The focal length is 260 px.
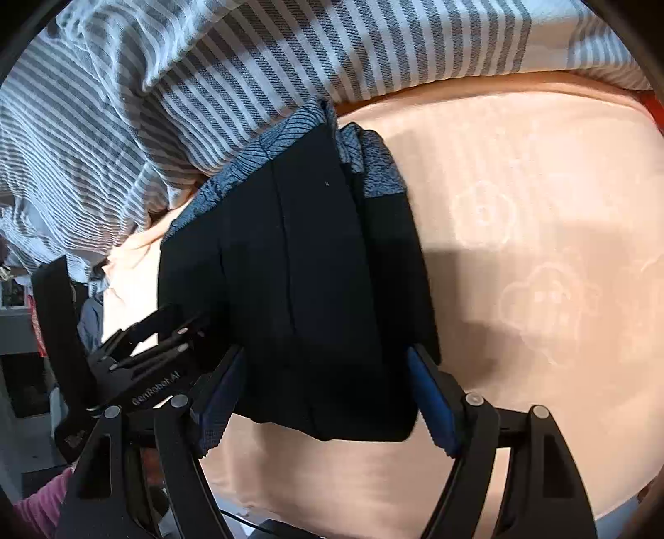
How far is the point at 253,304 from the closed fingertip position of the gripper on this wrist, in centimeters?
5.1

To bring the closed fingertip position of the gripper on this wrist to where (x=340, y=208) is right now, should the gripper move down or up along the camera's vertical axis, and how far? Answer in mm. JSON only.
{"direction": "up", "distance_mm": 71}

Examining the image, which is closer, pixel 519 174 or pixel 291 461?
pixel 519 174

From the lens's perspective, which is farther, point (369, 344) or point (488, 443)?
point (369, 344)

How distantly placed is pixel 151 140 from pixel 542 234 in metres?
0.338

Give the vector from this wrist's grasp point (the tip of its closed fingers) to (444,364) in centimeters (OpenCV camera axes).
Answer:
(7.6, 2.0, 2.1)

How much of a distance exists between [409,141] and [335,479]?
0.292 metres

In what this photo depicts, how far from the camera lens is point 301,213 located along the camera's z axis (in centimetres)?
12.7

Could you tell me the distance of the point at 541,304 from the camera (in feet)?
0.398

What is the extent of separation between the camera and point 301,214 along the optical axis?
0.418 feet

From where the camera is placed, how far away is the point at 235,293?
15.3cm

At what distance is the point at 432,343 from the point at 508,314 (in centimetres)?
6.2

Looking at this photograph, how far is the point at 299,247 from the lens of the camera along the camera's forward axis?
0.126m

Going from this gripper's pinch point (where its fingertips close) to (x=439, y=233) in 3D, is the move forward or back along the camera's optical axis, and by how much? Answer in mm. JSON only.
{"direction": "forward", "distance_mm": 32}

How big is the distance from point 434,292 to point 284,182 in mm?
117

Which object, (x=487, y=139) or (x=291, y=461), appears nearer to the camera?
(x=487, y=139)

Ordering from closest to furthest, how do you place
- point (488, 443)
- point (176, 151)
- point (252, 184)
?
point (488, 443), point (252, 184), point (176, 151)

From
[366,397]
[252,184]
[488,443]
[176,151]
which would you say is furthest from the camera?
[176,151]

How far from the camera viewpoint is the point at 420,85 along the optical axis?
0.507ft

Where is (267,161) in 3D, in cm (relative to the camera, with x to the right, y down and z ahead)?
(-3.7, -7.2, 14.2)

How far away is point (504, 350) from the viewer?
0.430ft

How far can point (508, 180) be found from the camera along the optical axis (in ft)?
0.451

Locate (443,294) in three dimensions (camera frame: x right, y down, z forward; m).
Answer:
(0.076, 0.010, 0.156)

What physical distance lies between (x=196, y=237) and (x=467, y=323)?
22.0 centimetres

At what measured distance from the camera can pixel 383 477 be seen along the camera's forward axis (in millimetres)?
154

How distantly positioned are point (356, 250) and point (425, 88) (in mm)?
164

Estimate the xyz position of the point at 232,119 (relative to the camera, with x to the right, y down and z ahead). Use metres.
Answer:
(-0.082, -0.137, 0.177)
